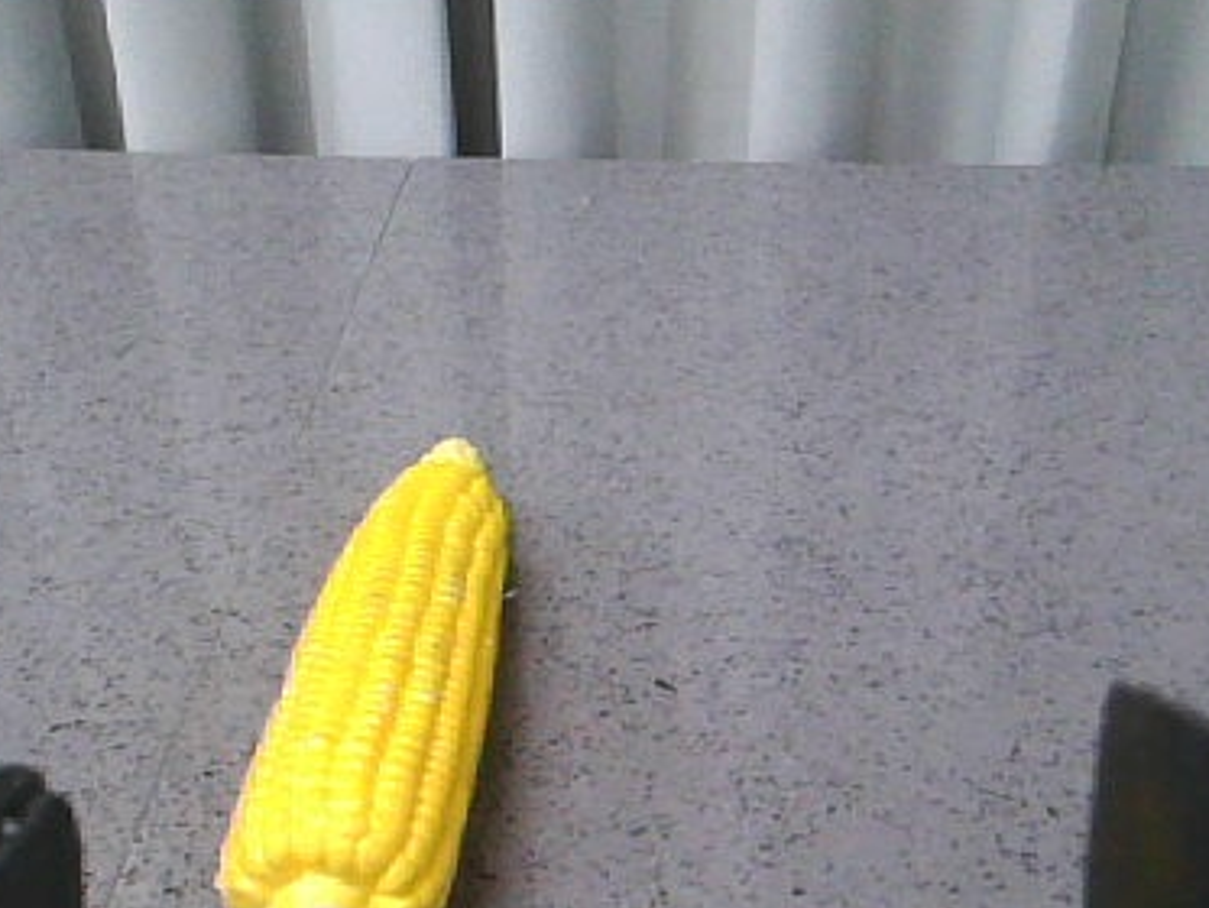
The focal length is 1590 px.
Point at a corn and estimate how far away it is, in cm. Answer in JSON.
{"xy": [338, 857], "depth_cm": 31.3}
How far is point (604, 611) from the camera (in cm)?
44.8
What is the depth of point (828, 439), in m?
0.523
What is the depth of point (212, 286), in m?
0.627
